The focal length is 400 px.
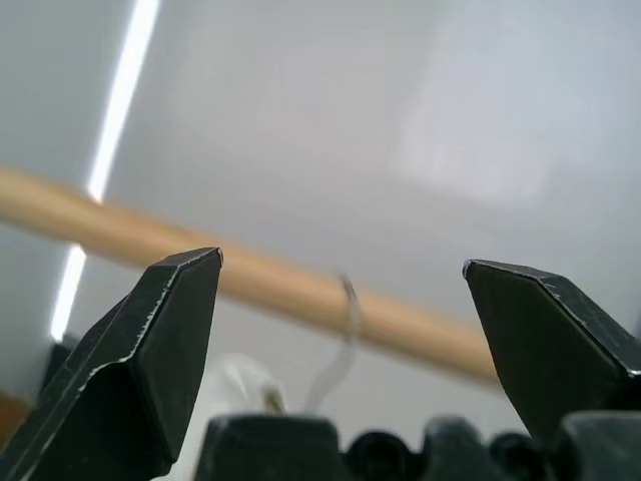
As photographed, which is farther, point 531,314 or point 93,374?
point 531,314

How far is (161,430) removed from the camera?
6.5 cm

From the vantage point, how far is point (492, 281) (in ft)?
0.307

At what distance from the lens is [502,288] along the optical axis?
89 millimetres

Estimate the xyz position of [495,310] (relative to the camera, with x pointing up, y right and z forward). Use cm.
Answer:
(-1.6, 4.2, 9.2)

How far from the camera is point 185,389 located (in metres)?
0.075

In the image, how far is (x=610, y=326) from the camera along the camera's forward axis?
66 mm

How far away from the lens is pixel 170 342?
68mm

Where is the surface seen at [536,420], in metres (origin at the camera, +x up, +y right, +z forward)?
(-0.035, 0.043, 0.077)

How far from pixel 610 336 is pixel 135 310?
3.08 inches

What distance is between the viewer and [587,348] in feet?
0.208

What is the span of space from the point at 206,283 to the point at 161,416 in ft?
0.113

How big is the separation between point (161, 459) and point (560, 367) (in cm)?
7.2

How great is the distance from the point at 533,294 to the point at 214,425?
2.46 inches

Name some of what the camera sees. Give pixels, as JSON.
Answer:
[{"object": "wooden rod", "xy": [301, 291]}]

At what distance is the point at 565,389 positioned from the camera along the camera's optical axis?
6.9 cm
